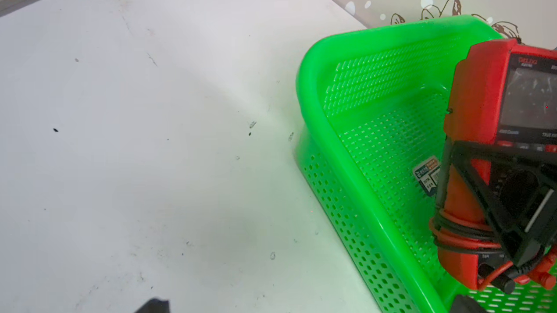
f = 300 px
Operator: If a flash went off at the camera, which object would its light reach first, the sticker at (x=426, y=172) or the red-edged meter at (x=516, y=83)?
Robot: the red-edged meter
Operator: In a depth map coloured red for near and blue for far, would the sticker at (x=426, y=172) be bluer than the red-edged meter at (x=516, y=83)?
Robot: yes
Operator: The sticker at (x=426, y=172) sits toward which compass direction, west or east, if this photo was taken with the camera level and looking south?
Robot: west
